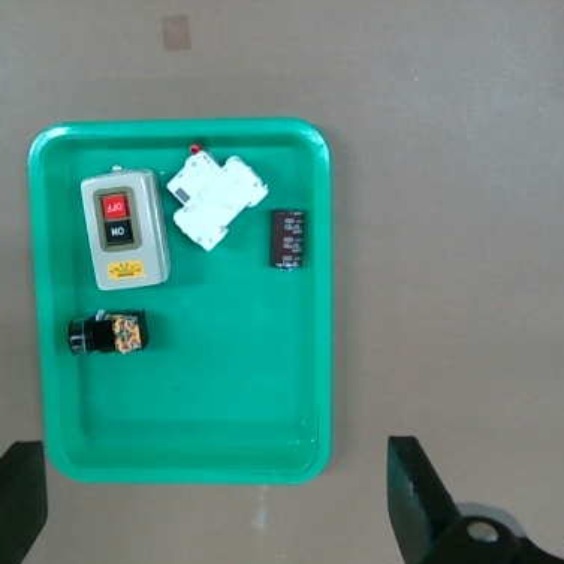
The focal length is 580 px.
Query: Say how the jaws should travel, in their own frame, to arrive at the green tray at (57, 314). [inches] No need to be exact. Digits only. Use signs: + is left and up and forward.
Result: 7, -2, 14
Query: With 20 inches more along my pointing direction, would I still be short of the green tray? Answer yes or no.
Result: no
